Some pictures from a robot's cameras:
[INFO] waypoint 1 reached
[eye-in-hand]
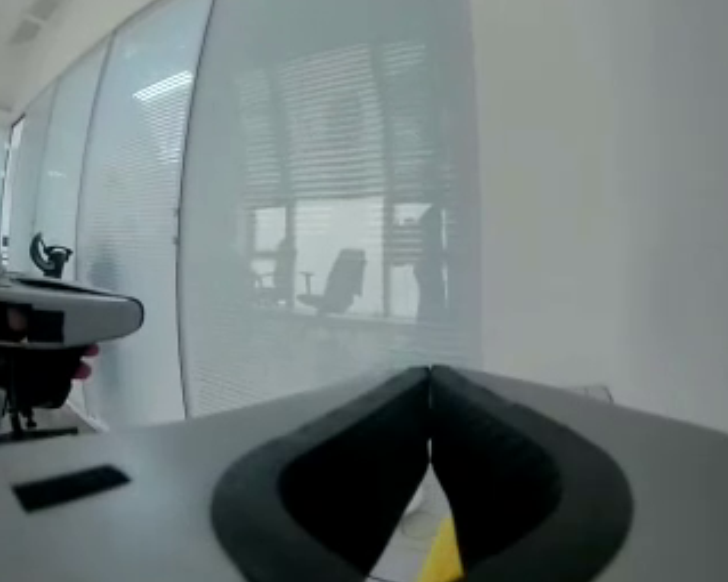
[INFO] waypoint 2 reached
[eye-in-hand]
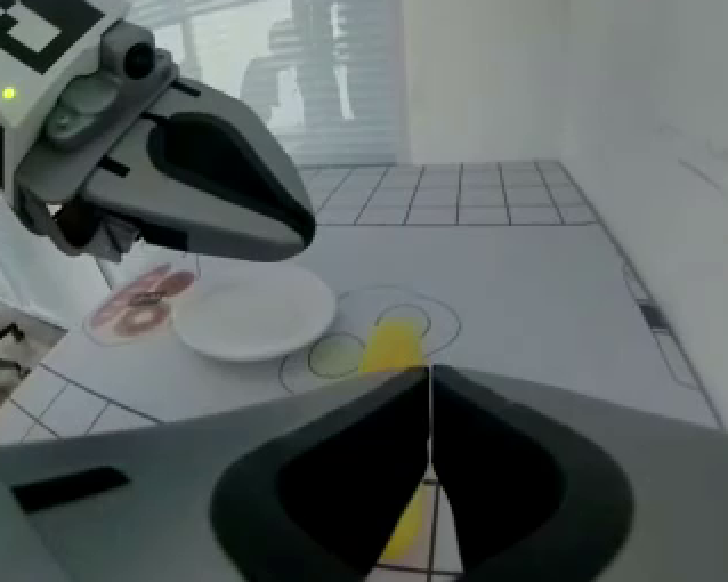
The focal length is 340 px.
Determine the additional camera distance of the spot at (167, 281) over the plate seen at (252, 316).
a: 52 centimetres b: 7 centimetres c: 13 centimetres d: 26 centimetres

b

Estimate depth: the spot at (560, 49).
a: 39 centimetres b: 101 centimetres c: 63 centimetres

a

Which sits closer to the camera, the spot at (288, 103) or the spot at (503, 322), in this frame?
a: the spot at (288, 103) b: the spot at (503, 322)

b

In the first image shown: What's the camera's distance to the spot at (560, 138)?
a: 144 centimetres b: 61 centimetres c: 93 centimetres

b

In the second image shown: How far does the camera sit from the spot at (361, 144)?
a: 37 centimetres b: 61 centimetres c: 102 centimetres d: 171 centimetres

b

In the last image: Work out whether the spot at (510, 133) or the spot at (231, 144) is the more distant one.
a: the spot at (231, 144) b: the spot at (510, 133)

b

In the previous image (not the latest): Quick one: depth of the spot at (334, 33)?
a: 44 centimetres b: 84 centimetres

b

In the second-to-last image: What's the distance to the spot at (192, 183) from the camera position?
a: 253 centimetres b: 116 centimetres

b

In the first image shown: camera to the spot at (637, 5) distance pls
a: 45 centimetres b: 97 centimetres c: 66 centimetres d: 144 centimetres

a

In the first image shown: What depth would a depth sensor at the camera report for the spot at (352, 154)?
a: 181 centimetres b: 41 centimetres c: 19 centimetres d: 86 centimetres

d

